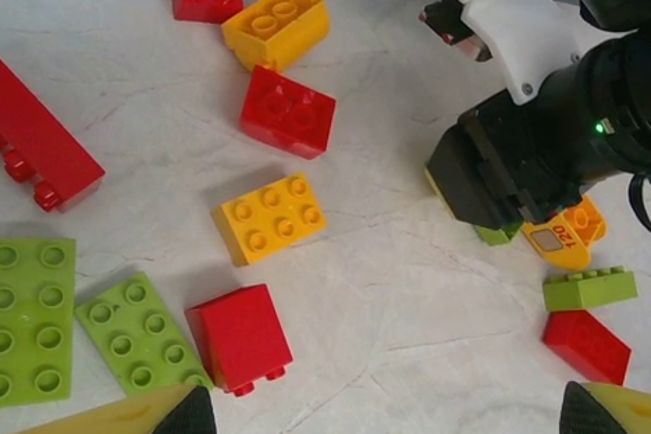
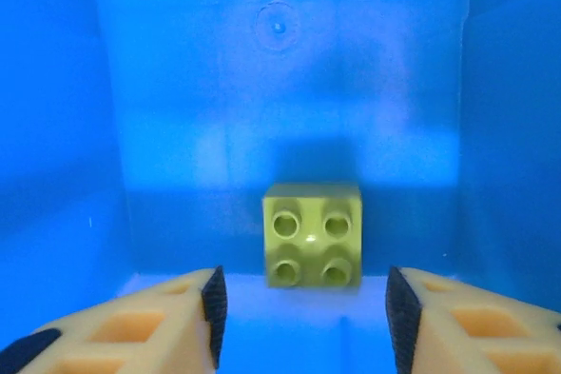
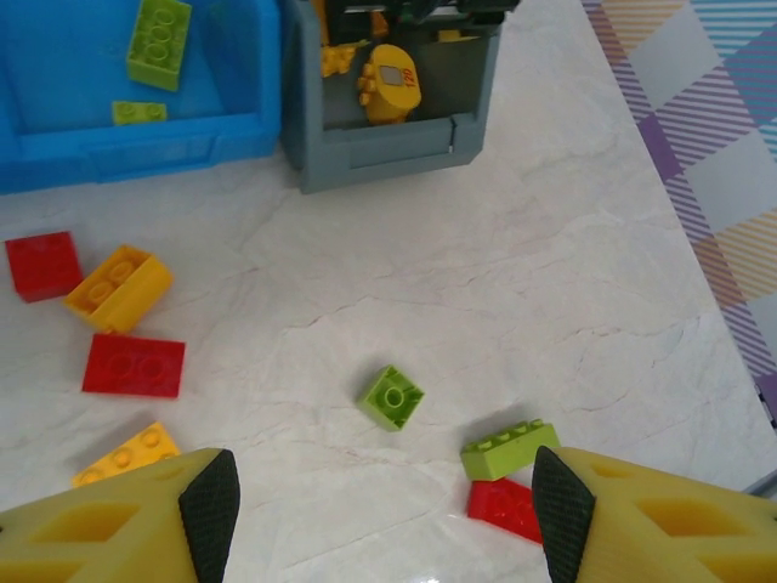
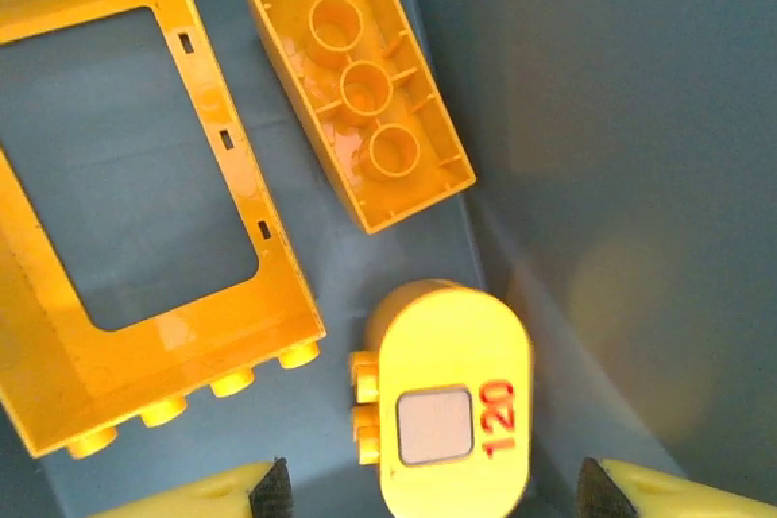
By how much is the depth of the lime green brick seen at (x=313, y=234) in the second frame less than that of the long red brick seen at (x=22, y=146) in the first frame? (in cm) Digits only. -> 9.0
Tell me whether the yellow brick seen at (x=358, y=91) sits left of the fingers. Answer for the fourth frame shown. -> Yes.
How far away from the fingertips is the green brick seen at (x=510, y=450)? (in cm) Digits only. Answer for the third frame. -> 25.5
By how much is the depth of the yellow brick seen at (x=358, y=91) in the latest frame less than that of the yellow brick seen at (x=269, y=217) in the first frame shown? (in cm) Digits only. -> 13.5
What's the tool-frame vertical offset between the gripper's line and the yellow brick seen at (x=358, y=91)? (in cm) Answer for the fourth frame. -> 5.8 up
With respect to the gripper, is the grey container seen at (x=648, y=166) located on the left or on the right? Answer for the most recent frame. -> right
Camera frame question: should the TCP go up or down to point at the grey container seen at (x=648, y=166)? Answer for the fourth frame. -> up
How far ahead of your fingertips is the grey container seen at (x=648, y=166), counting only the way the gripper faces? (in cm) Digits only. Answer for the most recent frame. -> 1.5
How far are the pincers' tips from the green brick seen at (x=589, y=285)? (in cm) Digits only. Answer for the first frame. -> 31.0
